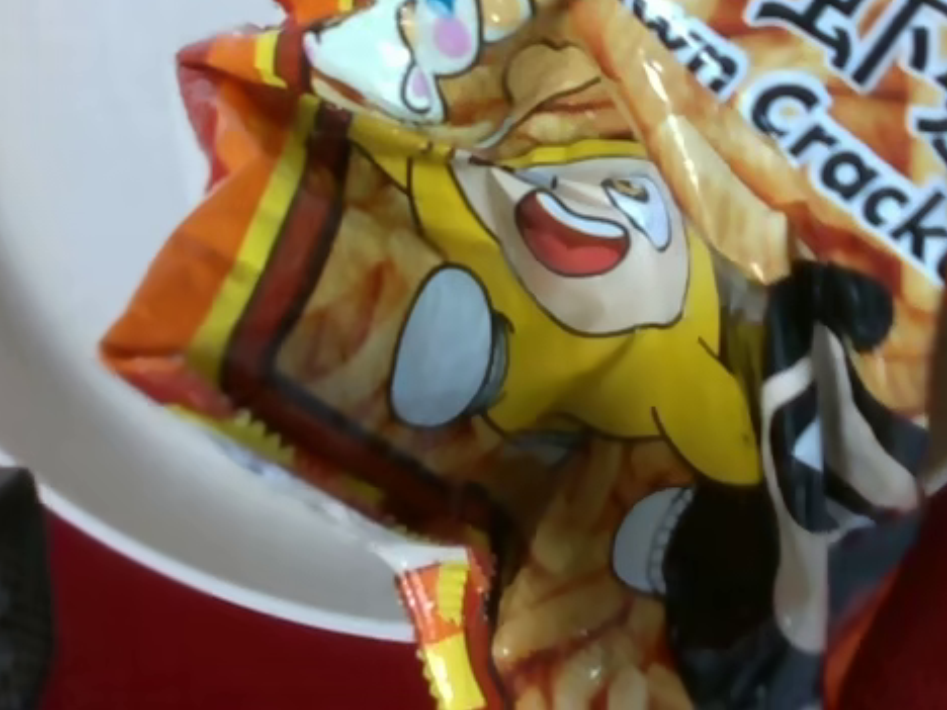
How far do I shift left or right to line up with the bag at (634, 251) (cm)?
Right by 2.0 cm.
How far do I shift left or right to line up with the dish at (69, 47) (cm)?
Left by 7.3 cm.
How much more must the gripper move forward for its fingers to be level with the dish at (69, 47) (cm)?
10.9 cm.
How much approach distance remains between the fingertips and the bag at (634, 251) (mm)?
68 mm.
